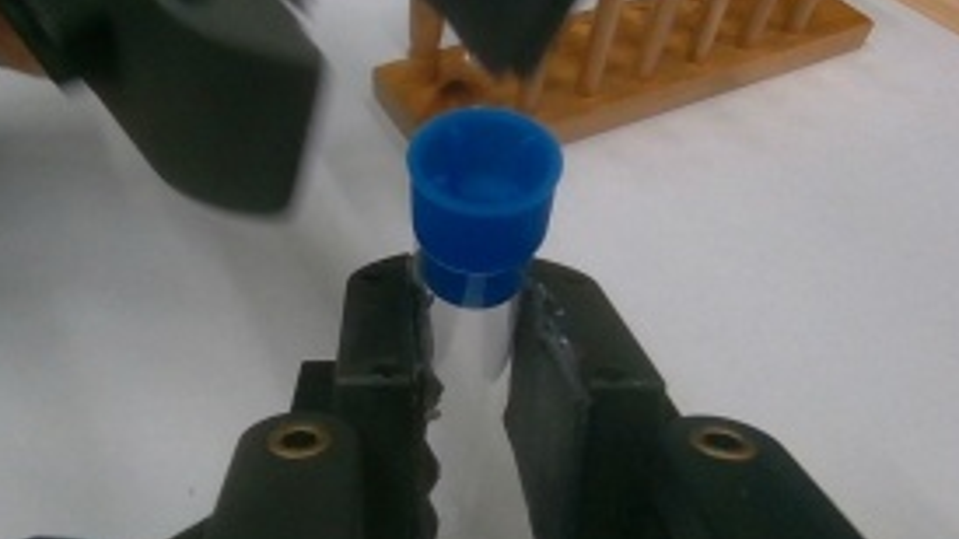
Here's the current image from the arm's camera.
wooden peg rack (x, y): (628, 57)
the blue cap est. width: 1.2 cm
